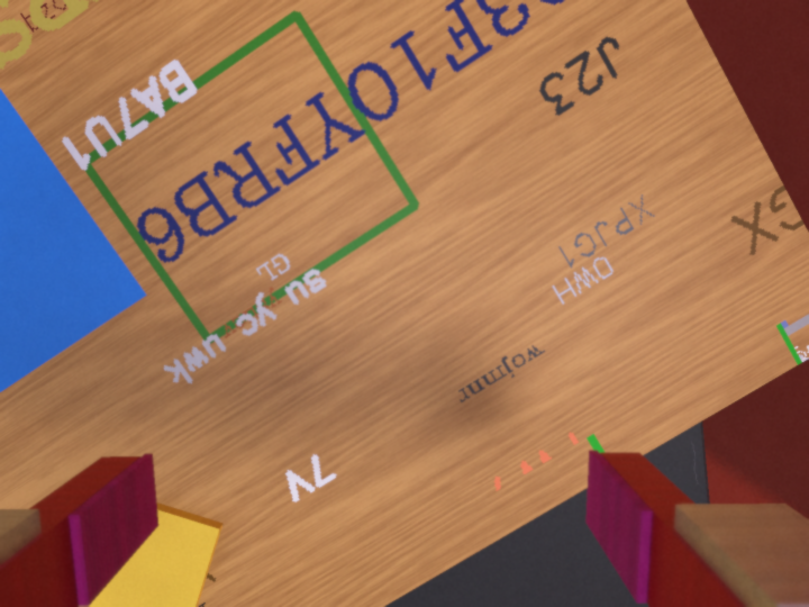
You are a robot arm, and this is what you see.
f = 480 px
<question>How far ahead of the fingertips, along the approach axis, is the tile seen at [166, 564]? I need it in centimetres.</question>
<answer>about 4.1 centimetres</answer>
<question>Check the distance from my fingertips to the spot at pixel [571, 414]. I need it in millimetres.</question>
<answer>about 80 millimetres</answer>
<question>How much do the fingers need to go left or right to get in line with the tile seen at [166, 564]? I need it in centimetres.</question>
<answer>left 7.6 centimetres</answer>
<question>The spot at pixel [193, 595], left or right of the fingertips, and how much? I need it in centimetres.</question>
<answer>left 6.7 centimetres</answer>
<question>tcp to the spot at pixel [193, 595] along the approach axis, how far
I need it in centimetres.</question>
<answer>about 4.1 centimetres</answer>
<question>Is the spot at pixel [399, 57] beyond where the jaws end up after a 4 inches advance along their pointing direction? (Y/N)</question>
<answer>N</answer>
